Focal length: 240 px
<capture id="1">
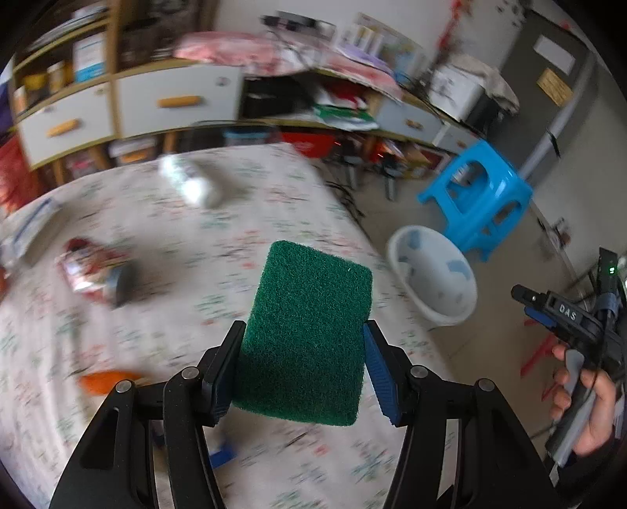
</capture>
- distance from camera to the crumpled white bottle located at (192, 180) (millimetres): 252
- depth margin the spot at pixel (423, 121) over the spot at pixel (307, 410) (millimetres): 818
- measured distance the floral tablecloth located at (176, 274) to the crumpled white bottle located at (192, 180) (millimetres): 114
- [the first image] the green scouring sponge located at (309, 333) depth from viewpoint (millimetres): 102
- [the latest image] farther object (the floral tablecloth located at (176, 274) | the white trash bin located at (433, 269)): white trash bin
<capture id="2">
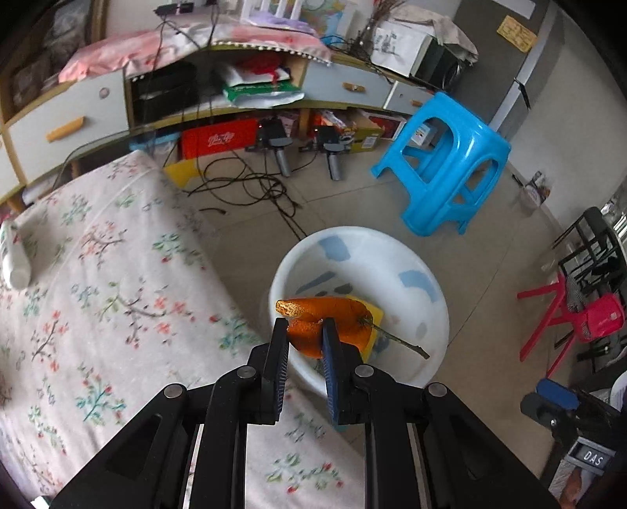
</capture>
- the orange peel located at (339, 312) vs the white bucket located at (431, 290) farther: white bucket
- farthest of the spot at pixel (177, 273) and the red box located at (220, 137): red box located at (220, 137)
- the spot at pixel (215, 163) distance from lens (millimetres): 719
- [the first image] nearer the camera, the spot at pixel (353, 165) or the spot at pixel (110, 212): spot at pixel (110, 212)
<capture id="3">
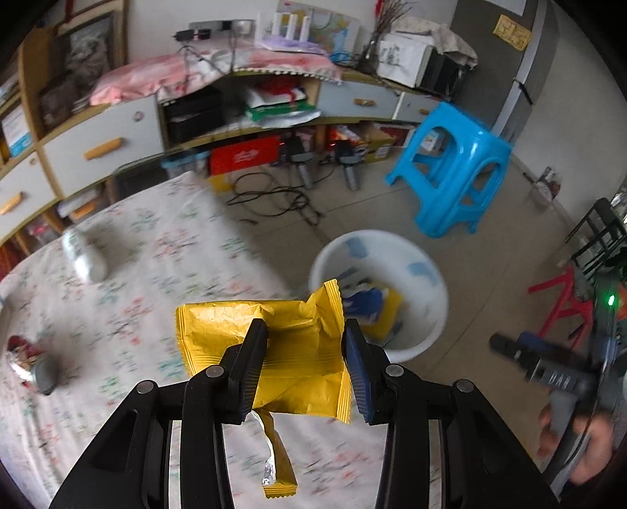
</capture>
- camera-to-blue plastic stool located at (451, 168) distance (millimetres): 695
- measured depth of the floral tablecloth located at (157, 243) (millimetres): 259
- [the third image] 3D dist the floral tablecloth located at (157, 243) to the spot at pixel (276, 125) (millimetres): 639
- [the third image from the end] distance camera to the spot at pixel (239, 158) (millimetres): 346
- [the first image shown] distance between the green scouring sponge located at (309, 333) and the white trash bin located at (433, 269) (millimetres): 434
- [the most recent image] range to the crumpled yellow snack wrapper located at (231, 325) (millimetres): 120
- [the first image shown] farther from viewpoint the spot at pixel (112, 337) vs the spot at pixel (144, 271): spot at pixel (144, 271)
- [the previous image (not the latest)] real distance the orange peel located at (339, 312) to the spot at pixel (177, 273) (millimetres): 133
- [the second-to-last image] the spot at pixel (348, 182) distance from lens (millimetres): 855
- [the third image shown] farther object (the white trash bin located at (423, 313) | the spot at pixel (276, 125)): spot at pixel (276, 125)
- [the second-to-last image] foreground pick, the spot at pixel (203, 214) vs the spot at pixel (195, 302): spot at pixel (195, 302)
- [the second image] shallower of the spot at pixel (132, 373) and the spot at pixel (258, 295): spot at pixel (132, 373)
